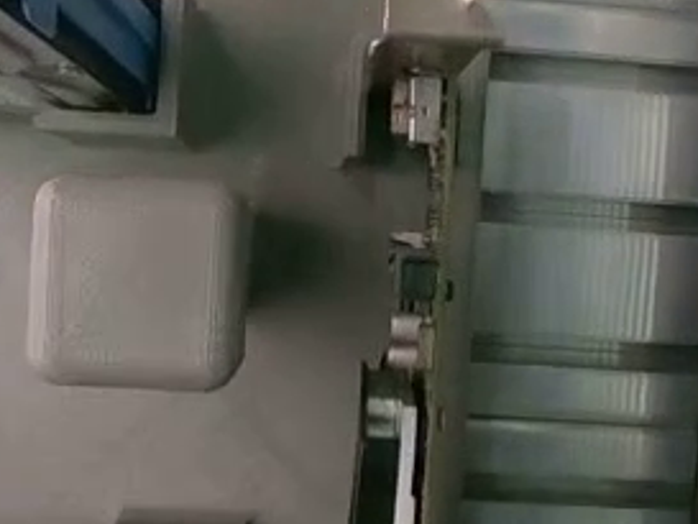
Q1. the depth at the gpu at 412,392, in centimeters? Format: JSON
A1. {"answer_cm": 20.7}

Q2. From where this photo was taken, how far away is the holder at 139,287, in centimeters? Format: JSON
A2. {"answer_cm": 13.6}

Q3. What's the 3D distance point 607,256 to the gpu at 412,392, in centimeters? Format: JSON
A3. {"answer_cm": 10.3}

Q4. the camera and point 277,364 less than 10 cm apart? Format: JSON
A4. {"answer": false}

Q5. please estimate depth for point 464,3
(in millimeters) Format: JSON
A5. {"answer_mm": 156}

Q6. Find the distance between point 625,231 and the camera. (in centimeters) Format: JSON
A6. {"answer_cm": 28.6}

